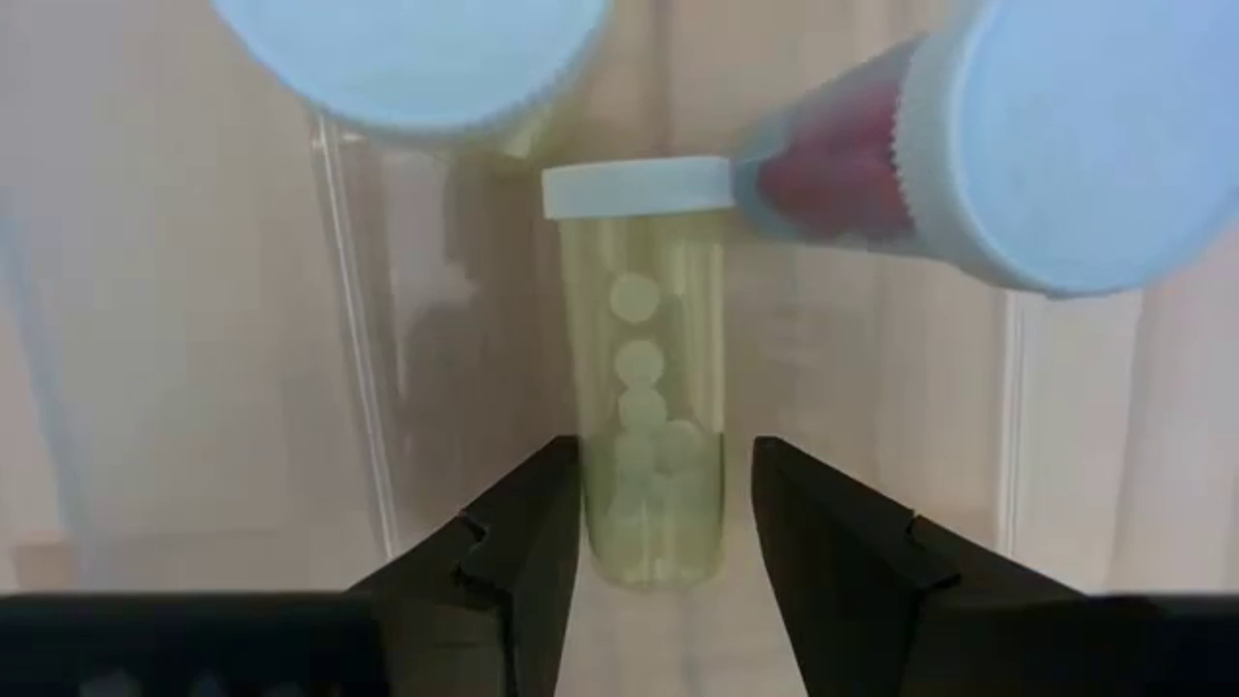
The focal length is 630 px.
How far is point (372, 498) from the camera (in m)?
0.11
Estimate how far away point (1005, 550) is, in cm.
12.8
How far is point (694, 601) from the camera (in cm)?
12.2
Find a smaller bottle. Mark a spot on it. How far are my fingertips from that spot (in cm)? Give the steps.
Where the fingertips would meet: pixel (675, 459), depth: about 10.9 cm
Smaller bottle: pixel (634, 210), depth: about 7.8 cm
Ahead = object depth - fingertip depth = 7.8 - 10.9 = -3.1 cm
Right of the fingertips: about -0.8 cm
Down from the fingertips: about -3.6 cm
Distance = sqrt(ahead^2 + right^2 + down^2) = sqrt((-3.1)^2 + (-0.8)^2 + (-3.6)^2) = 4.8 cm
